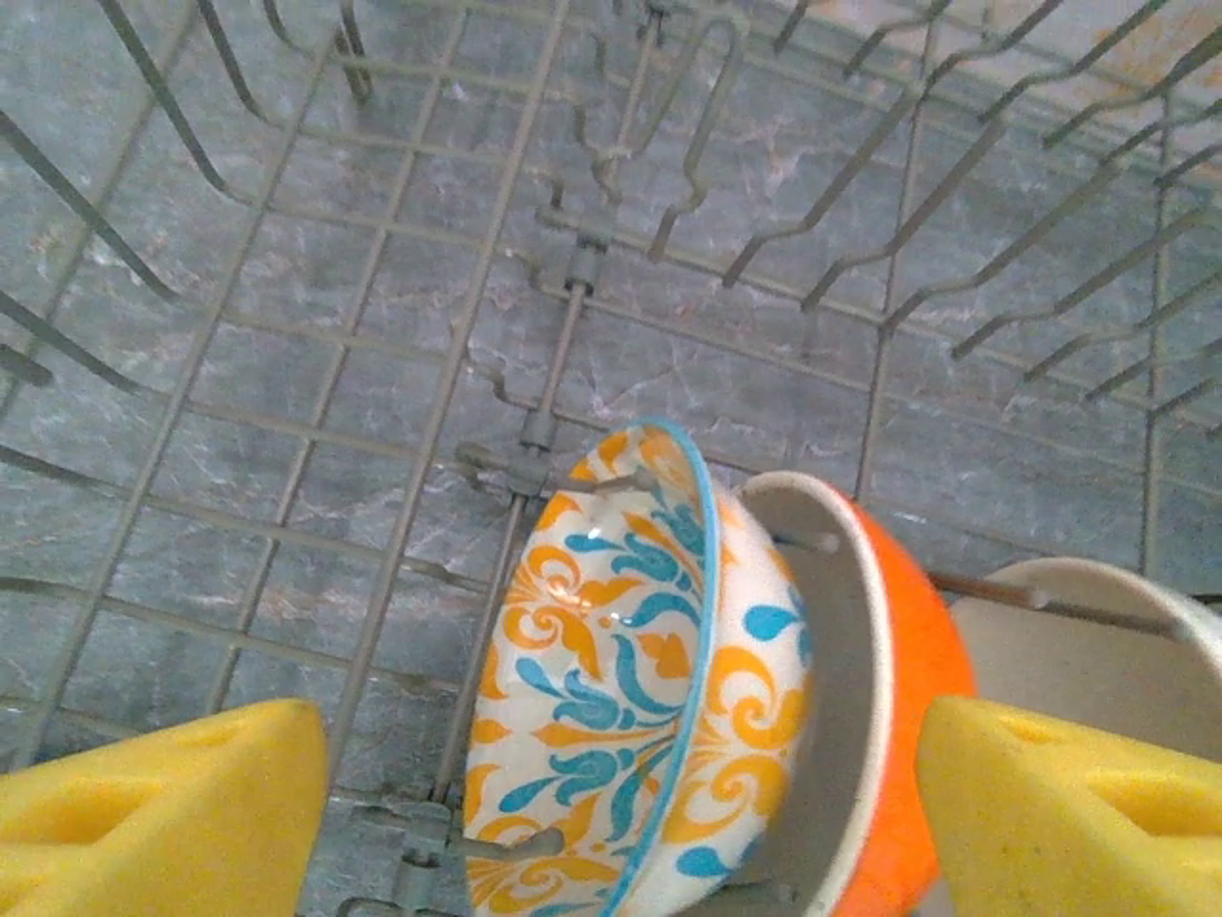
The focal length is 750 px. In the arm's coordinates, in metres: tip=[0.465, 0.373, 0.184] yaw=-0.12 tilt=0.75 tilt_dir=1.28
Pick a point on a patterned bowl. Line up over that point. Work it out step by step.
Patterned bowl: pixel (642, 702)
Spot straight below the gripper: (551, 695)
Gap right in the picture ~ 0.026 m
Gap up in the picture ~ -0.002 m
Picture right, in the arm's axes = (cos(yaw), sin(yaw)) = (cos(-0.12), sin(-0.12)) = (0.993, -0.120)
Picture up, in the arm's axes = (-sin(yaw), cos(yaw)) = (0.120, 0.993)
Move = gap right * picture right + gap up * picture up = 0.026 * (0.993, -0.120) + (-0.002) * (0.120, 0.993) = (0.026, -0.005) m
New position = tip + move = (0.465, 0.373) + (0.026, -0.005) = (0.491, 0.368) m
Distance to move = sqrt(0.026**2 + (-0.005)**2) = 0.026 m
Already lined up (within 0.02 m)? 0.026 >= 0.02, so no
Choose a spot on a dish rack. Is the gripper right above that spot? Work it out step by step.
Dish rack: pixel (812, 161)
Spot straight below the gripper: (551, 695)
Gap right in the picture ~ 0.109 m
Gap up in the picture ~ 0.216 m
Picture right, in the arm's axes = (cos(yaw), sin(yaw)) = (cos(-0.12), sin(-0.12)) = (0.993, -0.120)
Picture up, in the arm's axes = (-sin(yaw), cos(yaw)) = (0.120, 0.993)
Move = gap right * picture right + gap up * picture up = 0.109 * (0.993, -0.120) + 0.216 * (0.120, 0.993) = (0.134, 0.201) m
New position = tip + move = (0.465, 0.373) + (0.134, 0.201) = (0.599, 0.574) m
Distance to move = sqrt(0.134**2 + 0.201**2) = 0.242 m
Lined up (within 0.02 m)? 0.242 >= 0.02, so no
